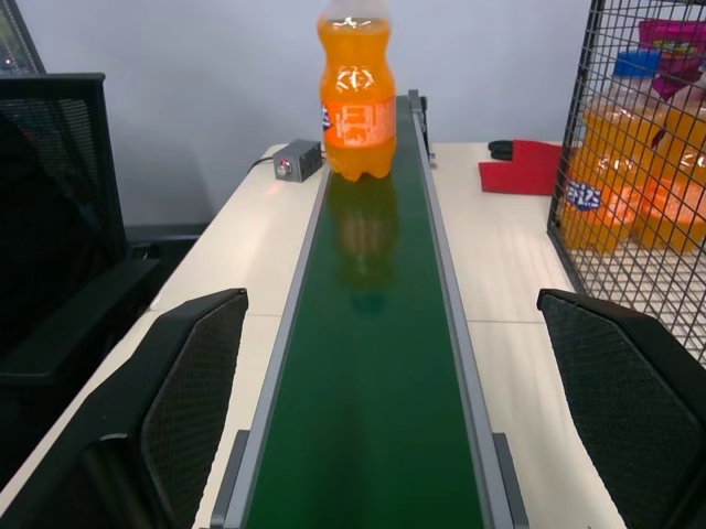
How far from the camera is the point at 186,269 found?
0.448 m

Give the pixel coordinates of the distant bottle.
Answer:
(357, 98)

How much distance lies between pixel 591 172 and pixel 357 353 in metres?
0.269

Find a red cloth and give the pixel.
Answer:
(524, 165)

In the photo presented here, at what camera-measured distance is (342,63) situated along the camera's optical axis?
343 mm

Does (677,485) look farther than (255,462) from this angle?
No

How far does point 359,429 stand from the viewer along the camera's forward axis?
0.550 ft

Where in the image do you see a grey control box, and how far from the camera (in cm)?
(297, 161), 57.7 cm

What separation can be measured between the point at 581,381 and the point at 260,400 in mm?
136

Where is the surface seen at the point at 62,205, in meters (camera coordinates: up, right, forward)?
(0.100, -0.480, 0.715)

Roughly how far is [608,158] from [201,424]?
0.366 meters

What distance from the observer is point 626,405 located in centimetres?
7.1

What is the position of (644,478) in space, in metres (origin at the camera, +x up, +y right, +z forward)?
(-0.033, 0.045, 0.067)

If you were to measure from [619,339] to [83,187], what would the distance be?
854mm

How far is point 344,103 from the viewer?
35.1 centimetres

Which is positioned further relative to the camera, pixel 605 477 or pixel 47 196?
pixel 47 196

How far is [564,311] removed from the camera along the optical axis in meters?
0.092

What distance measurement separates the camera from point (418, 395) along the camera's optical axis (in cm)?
18.0

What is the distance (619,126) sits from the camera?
32.1 cm

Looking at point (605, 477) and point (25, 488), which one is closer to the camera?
point (25, 488)
